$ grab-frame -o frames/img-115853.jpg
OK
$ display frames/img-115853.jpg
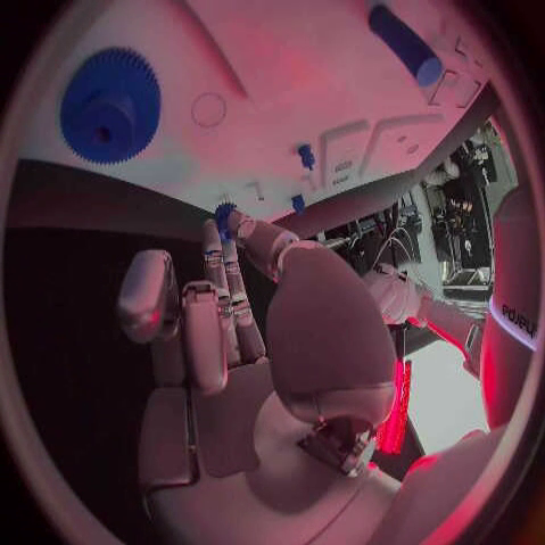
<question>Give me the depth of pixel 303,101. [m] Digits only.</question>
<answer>0.088</answer>
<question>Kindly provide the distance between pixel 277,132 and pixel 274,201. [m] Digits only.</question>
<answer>0.131</answer>
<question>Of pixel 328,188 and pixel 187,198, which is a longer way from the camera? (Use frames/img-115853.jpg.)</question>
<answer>pixel 328,188</answer>
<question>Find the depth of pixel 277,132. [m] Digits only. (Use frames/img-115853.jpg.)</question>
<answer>0.115</answer>
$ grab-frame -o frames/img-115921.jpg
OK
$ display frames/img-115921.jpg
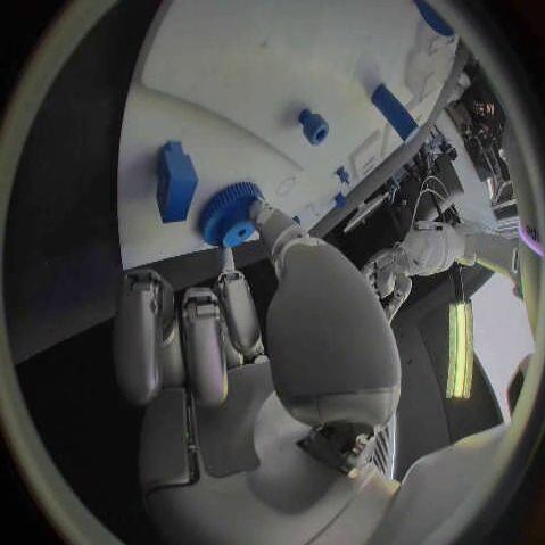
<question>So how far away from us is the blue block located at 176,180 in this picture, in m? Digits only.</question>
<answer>0.048</answer>
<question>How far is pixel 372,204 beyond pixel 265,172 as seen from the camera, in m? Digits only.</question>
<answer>1.172</answer>
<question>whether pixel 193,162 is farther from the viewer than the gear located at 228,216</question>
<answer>No.</answer>
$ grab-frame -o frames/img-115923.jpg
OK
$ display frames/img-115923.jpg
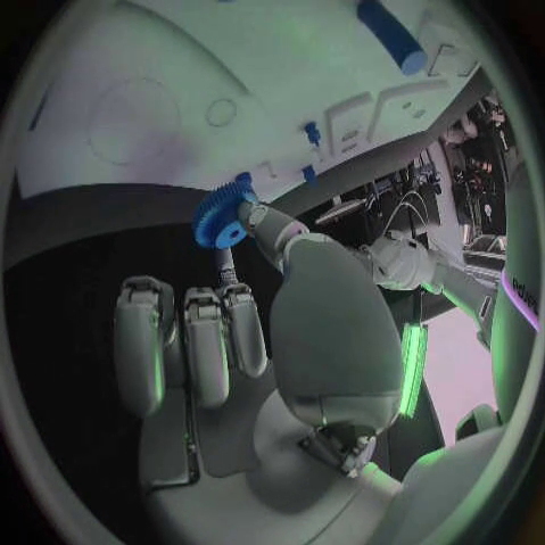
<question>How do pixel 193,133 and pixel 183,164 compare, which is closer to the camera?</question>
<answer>pixel 193,133</answer>
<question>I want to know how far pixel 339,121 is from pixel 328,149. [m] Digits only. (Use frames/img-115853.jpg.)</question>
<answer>0.030</answer>
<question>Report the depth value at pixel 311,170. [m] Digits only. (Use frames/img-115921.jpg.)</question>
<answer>0.153</answer>
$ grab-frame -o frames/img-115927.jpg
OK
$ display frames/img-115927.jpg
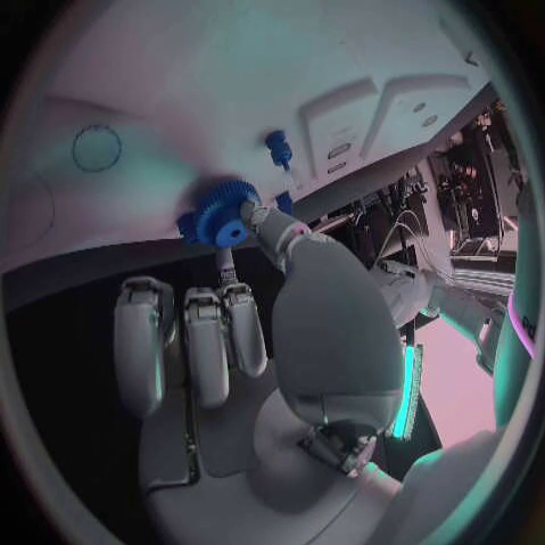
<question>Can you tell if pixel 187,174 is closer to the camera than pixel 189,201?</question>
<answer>Yes.</answer>
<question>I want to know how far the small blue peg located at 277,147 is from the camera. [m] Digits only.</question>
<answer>0.090</answer>
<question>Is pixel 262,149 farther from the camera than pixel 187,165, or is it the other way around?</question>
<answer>pixel 262,149</answer>
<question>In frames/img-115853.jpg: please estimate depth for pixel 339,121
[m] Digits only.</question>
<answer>0.113</answer>
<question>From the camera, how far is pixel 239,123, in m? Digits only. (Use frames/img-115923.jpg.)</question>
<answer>0.107</answer>
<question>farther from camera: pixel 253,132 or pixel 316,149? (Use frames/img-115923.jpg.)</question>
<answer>pixel 316,149</answer>
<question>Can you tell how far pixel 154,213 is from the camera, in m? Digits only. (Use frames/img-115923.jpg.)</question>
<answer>0.168</answer>
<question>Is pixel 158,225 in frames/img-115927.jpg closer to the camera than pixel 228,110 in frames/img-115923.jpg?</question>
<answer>No.</answer>
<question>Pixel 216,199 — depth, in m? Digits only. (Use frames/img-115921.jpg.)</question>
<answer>0.103</answer>
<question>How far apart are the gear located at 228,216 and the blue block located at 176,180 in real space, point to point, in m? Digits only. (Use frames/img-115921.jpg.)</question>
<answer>0.063</answer>
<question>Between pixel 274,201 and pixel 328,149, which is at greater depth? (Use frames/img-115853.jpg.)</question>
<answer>pixel 274,201</answer>
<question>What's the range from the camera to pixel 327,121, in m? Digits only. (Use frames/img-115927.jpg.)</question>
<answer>0.079</answer>
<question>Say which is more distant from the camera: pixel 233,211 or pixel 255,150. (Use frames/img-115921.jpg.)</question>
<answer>pixel 233,211</answer>
